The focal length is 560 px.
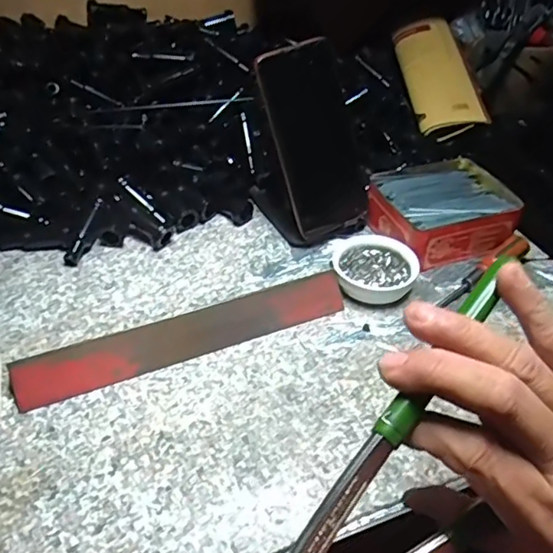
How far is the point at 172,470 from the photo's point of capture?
36.6cm

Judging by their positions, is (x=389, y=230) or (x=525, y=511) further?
(x=389, y=230)

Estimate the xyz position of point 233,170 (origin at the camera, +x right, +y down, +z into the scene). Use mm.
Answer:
(-46, -115, 610)

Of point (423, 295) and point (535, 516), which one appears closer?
point (535, 516)

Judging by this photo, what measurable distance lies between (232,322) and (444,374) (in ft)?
0.865

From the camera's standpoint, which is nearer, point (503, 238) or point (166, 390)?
point (166, 390)

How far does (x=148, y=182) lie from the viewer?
1.877ft

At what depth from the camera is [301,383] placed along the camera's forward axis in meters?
0.423

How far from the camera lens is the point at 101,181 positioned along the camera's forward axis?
1.901 ft

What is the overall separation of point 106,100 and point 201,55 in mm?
125

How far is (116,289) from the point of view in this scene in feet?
1.627

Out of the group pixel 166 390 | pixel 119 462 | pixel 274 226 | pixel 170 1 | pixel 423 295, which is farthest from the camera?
pixel 170 1

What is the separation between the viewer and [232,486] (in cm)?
35.8

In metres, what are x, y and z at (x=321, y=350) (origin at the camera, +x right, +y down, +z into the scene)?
(0.036, 0.059, 0.448)

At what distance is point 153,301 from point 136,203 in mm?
118

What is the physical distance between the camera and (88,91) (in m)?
0.595

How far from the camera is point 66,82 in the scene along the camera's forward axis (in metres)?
0.596

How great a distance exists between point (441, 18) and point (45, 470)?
0.742 m

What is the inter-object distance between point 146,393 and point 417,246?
0.862 ft

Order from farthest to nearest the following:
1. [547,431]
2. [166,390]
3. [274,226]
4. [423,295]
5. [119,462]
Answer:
[274,226] → [423,295] → [166,390] → [119,462] → [547,431]

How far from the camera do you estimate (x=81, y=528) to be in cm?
33.6

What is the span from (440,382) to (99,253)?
402 millimetres

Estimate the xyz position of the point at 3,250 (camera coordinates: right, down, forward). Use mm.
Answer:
(-258, -25, 532)
